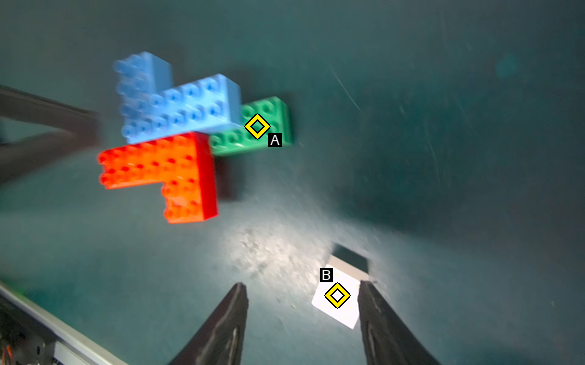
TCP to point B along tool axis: 4 centimeters
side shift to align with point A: Left: 3 centimeters
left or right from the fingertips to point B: Right
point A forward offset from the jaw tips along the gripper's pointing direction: 10 centimeters
